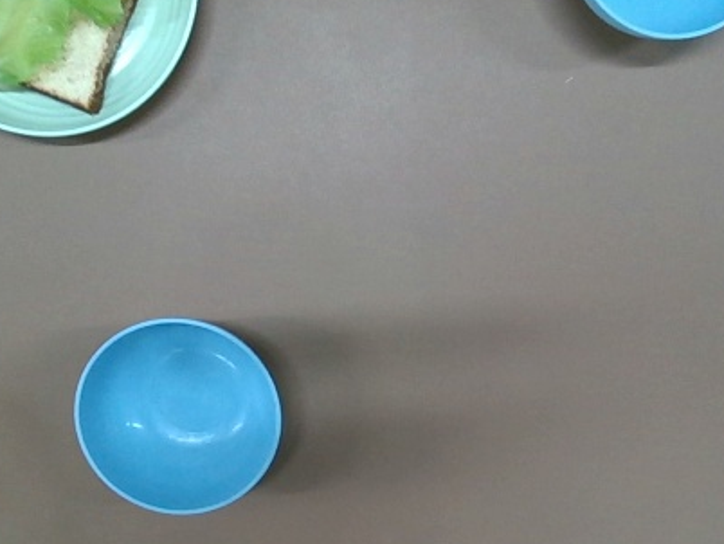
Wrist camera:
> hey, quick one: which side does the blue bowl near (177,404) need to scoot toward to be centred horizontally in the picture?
Right.
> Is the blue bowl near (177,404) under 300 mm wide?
Yes.
